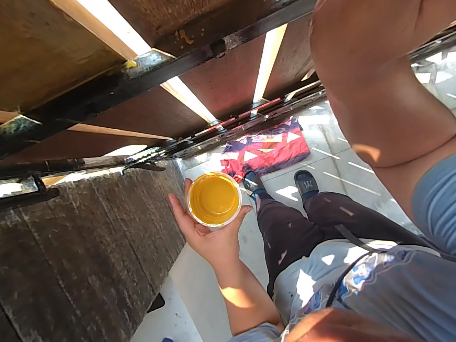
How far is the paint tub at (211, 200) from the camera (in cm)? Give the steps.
Edge pixels: (214, 171), (214, 229)
Actual size ≈ 10.0 cm
Size in pixels = 229 - 171 = 58 px
Focal length ≈ 200 px
Distance from the camera = focal length × actual size / size in pixels = 200 × 10.0 / 58 = 34.5 cm
